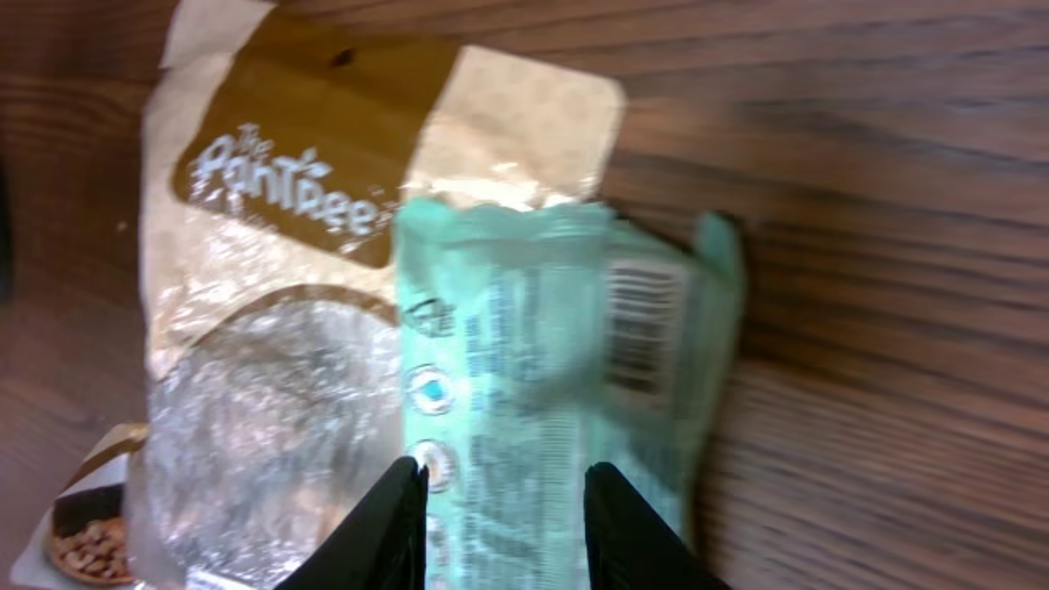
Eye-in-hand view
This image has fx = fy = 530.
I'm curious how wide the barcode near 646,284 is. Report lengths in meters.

Best guess: 0.014 m.

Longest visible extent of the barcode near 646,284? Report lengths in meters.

Probably 0.028 m.

